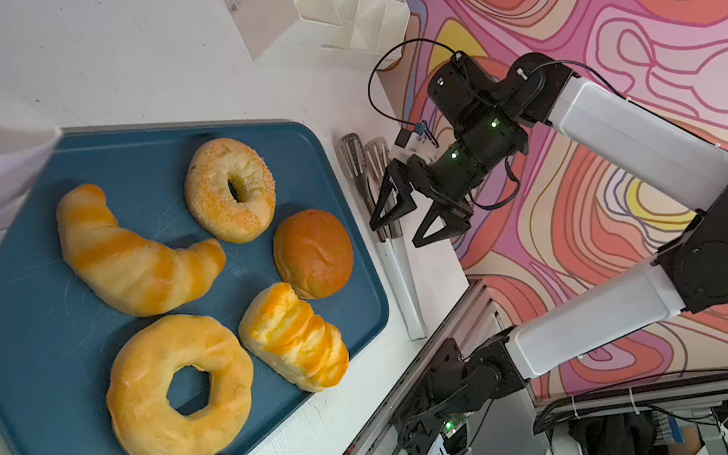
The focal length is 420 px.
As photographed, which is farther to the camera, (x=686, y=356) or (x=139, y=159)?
(x=686, y=356)

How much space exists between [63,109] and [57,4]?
0.09 meters

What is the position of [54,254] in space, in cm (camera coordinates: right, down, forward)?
(-21.1, 1.9, 31.7)

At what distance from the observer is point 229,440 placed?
13.00 inches

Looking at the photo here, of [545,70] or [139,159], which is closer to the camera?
[139,159]

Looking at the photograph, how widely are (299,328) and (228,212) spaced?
0.383ft

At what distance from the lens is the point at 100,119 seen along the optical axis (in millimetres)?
377

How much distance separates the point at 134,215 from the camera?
365mm

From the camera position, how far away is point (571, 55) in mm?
656

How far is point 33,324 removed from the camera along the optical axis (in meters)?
0.29

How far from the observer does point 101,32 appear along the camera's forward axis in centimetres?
40.4

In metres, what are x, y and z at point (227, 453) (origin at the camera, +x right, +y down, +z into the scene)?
(-0.109, 0.174, 0.348)

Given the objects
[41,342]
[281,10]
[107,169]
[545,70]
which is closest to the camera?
[41,342]

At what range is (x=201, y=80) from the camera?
18.44 inches

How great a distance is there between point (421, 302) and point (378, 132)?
0.878ft

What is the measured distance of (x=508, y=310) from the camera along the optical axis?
0.82 meters

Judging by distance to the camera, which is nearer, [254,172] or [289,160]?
[254,172]

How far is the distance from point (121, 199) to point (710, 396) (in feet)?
2.97

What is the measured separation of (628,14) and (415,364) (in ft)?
1.88

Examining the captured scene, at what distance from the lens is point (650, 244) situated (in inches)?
25.86

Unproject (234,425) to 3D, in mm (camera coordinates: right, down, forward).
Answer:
(-99, 146, 333)

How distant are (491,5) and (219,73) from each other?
1.526ft

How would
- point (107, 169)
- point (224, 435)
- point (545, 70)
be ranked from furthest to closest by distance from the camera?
point (545, 70)
point (107, 169)
point (224, 435)
